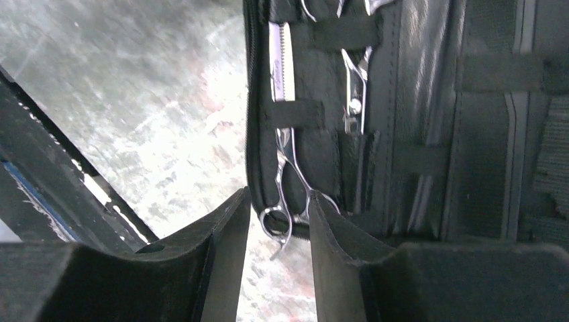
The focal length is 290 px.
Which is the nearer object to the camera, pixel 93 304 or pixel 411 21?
pixel 93 304

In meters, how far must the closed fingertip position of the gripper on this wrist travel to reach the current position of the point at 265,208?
0.066

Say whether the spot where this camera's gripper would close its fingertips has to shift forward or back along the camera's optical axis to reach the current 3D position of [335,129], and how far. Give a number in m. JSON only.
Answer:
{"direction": "forward", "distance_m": 0.034}

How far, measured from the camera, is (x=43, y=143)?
0.821ft

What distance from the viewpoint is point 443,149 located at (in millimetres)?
170

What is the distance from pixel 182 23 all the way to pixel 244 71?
0.177 ft

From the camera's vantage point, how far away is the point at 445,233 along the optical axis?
7.08 inches

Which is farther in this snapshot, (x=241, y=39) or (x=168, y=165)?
(x=168, y=165)

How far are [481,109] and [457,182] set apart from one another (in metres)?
0.044

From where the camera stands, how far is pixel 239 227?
11.1cm

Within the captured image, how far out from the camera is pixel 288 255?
0.225m

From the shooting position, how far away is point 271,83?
189 mm

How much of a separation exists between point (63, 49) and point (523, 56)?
0.304 meters

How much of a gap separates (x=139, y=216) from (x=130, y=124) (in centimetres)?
7.9

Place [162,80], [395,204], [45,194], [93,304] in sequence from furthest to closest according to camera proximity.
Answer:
[45,194] > [162,80] > [395,204] > [93,304]

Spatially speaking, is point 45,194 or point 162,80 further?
point 45,194

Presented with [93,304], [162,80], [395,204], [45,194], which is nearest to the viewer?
[93,304]

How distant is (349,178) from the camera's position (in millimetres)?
187

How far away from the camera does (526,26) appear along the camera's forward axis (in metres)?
0.139

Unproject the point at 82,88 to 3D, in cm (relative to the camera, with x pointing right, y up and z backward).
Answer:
(-16.4, 5.6, -22.8)

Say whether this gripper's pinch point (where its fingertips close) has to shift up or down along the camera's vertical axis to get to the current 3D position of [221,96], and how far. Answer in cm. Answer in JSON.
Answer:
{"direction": "up", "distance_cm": 6.3}

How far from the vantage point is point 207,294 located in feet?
0.230

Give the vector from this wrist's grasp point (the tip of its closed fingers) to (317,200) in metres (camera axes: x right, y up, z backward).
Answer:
(0.018, 0.001, 0.025)

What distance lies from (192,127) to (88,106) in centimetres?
9.3

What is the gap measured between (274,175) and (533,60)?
15.7cm

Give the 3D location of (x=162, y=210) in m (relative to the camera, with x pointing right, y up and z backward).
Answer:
(-0.106, -0.043, -0.242)

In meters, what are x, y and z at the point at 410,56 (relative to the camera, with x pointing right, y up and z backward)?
(0.068, 0.058, -0.163)
